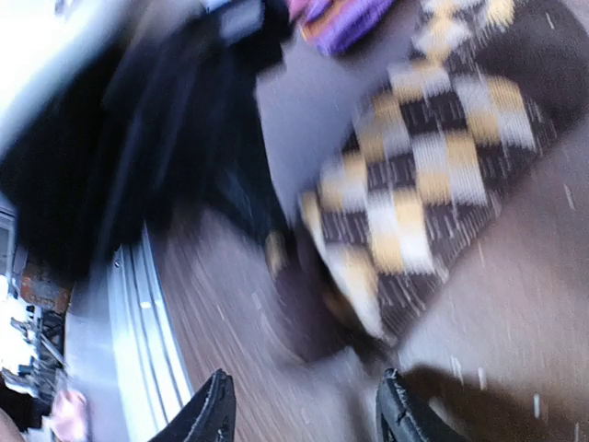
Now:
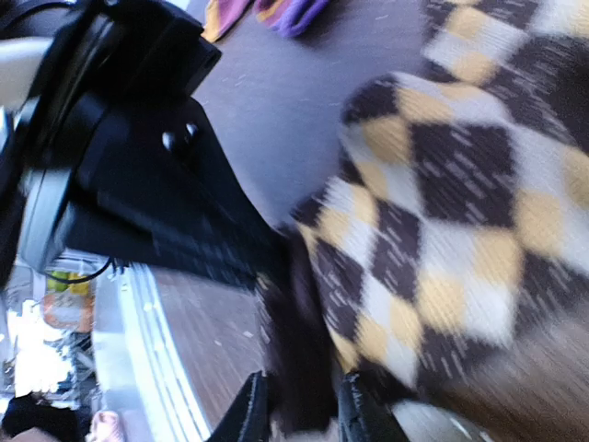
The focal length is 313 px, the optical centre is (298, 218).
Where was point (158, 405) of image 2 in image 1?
[136, 381]
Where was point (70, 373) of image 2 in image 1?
[33, 358]
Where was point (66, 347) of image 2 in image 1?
[33, 332]
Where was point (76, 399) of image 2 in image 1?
[36, 386]
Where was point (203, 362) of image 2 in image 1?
[200, 332]
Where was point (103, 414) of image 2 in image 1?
[70, 394]
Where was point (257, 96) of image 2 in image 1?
[293, 100]
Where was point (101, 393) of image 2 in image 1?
[68, 377]
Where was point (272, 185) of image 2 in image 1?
[300, 171]
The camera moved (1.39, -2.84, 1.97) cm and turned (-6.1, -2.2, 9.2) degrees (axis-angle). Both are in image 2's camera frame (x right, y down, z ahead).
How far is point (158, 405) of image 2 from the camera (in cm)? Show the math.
In image 1: (136, 381)
Lens distortion: too large to triangulate
Estimated depth ≈ 23.1 cm
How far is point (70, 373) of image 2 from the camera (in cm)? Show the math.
In image 1: (33, 358)
Lens distortion: too large to triangulate
Estimated depth ≈ 219.4 cm
